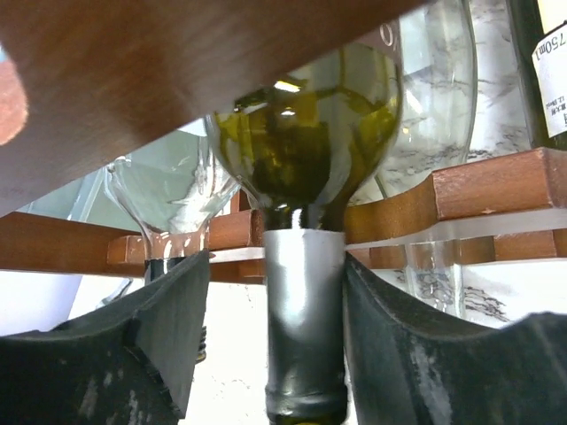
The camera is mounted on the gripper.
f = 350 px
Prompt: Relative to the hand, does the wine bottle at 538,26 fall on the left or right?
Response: Right.

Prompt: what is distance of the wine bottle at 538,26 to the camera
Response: ~16.2 centimetres.

